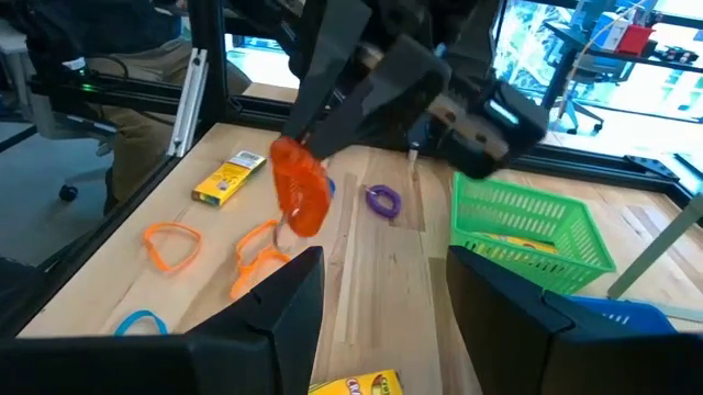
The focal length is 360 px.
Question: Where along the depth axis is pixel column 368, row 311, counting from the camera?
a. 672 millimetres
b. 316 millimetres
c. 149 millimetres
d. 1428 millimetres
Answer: b

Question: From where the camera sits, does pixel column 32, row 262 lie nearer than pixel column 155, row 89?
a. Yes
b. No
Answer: b

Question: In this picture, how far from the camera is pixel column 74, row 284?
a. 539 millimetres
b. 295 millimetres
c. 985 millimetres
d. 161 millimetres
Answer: b

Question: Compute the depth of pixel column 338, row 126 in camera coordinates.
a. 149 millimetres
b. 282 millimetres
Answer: a

